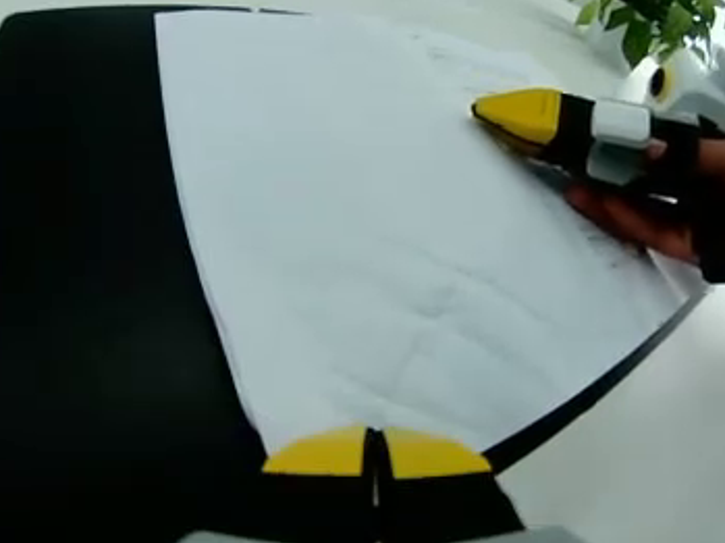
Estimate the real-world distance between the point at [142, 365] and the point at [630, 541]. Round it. About 20 cm
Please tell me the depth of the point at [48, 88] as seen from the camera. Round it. About 16 cm
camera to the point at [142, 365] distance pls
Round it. About 12 cm
